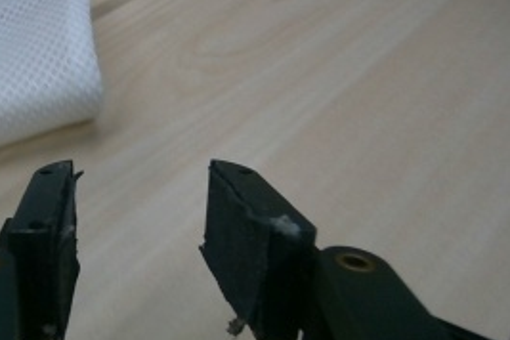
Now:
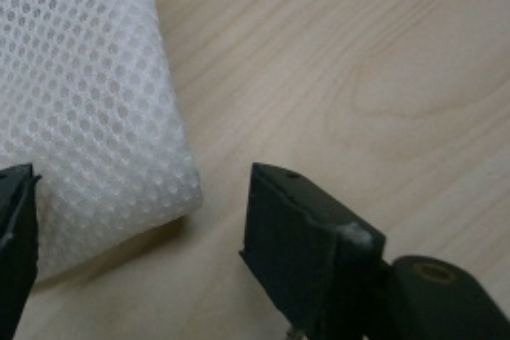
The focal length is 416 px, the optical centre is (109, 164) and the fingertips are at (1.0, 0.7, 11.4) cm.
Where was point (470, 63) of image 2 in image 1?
[254, 33]
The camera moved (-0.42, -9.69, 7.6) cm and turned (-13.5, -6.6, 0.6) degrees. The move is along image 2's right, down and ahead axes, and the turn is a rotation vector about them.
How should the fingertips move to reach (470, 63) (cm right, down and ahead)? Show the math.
Same point in image 1: (254, 33)
Lens distortion: small
With the camera's turn undone = (254, 33) rotated by (13.5, 6.6, -0.6) degrees = (329, -99)
Parallax in y = -99 - 63 = -162 px
Pixels from centre = -99 - 164 = -263 px
Depth = (focal length * move down - pixels from centre * move ahead) / parallax = (416 * (-9.69) - (-263) * 7.6) / (-162) = (-4031.04 - (-1998.8)) / (-162) = -2032.24 / (-162) = 12.5 cm
Right of the camera ~ 11.0 cm
Down from the camera ~ -3.1 cm
From the fingertips = (right, down, depth) - fingertips = (11.0, -3.1, 12.5) - (1.0, 0.7, 11.4) = (10.0, -3.8, 1.1) cm
Between the fingers? no
